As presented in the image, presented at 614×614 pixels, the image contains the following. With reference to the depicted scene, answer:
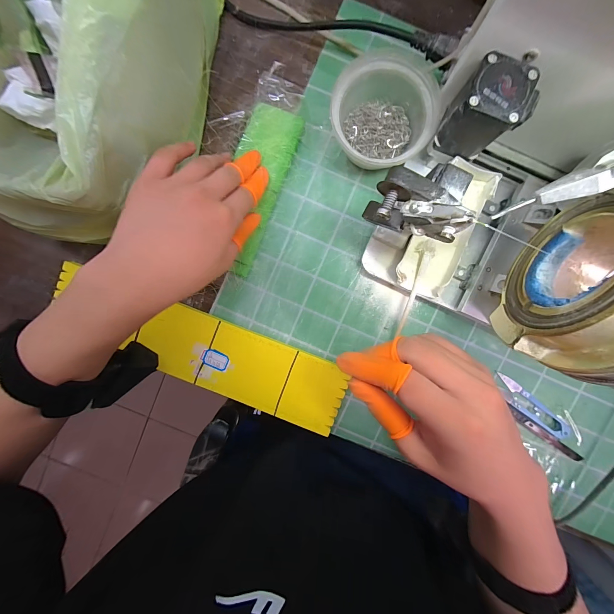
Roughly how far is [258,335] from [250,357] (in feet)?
0.084

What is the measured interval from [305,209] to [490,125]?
17.8 centimetres

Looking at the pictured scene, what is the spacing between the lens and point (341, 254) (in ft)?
1.025

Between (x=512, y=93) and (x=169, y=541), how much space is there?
588mm

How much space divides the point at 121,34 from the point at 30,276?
0.910 feet

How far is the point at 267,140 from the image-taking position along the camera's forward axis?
11.59 inches

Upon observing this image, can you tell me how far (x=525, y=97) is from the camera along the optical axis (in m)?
0.193

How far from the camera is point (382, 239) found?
0.282 metres

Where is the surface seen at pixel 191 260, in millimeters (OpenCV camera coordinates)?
(-93, -38, 220)

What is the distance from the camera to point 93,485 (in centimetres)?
103.2

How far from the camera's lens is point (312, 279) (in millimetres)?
315

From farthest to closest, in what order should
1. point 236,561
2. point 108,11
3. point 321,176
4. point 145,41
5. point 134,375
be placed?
1. point 236,561
2. point 321,176
3. point 134,375
4. point 145,41
5. point 108,11

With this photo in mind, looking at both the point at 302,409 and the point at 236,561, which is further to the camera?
the point at 236,561

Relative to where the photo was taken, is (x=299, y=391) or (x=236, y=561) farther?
(x=236, y=561)

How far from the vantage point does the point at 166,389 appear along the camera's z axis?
3.397 feet

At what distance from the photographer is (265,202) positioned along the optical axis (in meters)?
0.294

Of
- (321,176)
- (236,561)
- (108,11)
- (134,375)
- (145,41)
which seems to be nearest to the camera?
(108,11)

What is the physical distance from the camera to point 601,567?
0.480 meters

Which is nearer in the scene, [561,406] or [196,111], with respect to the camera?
[196,111]

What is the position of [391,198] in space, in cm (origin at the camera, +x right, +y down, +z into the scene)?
(5.7, -7.3, 18.2)

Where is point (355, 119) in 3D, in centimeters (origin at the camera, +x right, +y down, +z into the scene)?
(5.1, -19.7, 28.4)

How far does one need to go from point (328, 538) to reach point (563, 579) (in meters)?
0.256

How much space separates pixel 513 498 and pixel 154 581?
1.414ft
